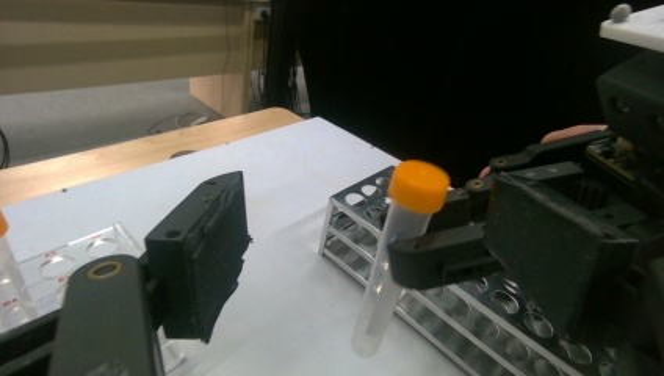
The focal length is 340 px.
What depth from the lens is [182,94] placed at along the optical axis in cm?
225.1

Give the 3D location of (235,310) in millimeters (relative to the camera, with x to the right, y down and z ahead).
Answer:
(-78, 100, 277)

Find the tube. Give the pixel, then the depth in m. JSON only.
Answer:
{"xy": [382, 290], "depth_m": 0.145}

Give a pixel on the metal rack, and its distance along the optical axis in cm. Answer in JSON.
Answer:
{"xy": [470, 306], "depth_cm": 25.5}

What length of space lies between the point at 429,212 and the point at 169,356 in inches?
8.49

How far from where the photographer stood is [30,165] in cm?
40.3

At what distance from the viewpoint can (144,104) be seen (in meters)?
2.04

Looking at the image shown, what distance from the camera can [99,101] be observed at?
77.65 inches

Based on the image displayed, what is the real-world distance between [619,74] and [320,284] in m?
0.26

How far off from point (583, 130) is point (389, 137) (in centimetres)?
113.8

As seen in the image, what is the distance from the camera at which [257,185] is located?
0.42m

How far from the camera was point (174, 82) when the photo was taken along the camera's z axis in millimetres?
2401

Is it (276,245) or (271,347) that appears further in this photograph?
(276,245)

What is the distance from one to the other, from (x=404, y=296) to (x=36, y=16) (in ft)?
4.88

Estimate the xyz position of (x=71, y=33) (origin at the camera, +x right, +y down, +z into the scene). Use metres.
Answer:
(-0.931, -0.553, 1.207)

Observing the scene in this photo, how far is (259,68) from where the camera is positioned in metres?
1.84

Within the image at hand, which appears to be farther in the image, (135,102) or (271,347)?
(135,102)

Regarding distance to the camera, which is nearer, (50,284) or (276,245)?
(50,284)

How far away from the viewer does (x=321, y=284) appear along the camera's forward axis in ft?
1.03
